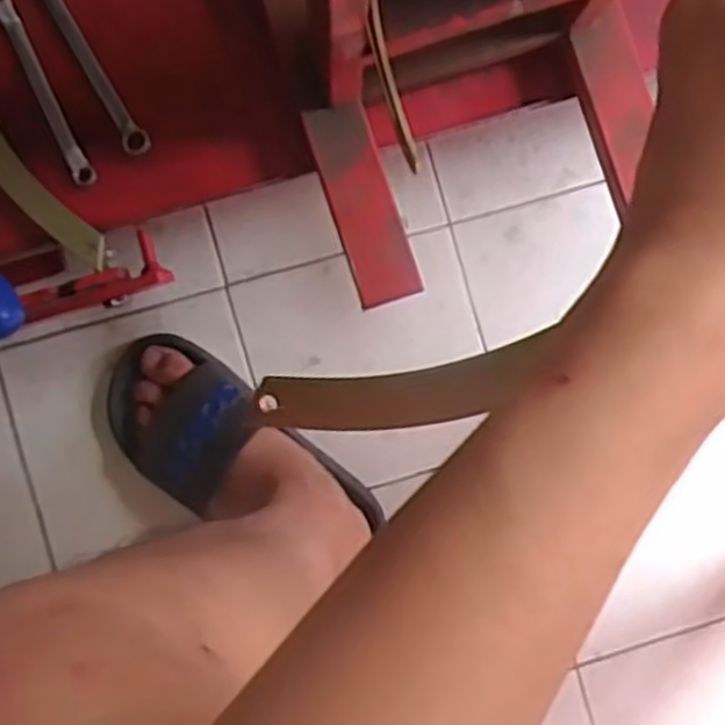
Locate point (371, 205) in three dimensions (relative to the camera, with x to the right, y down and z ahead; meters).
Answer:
(0.005, -0.096, 0.519)

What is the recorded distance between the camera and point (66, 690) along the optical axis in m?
0.224

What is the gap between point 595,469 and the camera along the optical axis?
16.3 centimetres

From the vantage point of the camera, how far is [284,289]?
0.721 m

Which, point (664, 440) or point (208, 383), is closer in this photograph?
point (664, 440)

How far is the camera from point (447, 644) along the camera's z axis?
0.162 metres

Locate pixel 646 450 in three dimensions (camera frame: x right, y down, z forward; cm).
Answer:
(5.5, 1.7, 16.5)

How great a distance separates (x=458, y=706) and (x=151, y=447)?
0.553m

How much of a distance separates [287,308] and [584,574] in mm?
569

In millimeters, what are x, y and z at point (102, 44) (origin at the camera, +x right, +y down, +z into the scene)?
(-163, -200, 539)

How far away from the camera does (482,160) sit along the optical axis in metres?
0.729

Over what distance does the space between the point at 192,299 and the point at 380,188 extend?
0.253 meters

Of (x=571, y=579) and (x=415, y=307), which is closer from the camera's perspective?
(x=571, y=579)

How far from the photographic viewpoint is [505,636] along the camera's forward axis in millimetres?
165

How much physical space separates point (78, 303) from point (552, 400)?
46.3 cm

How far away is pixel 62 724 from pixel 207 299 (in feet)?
1.712

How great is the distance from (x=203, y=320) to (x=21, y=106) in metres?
0.236

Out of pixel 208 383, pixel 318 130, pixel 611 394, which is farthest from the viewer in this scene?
pixel 208 383

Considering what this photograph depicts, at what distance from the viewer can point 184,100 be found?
21.23 inches

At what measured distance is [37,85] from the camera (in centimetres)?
53.2

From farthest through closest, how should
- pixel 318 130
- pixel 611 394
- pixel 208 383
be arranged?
pixel 208 383
pixel 318 130
pixel 611 394

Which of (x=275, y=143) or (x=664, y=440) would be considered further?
(x=275, y=143)

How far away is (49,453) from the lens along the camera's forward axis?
2.344 ft
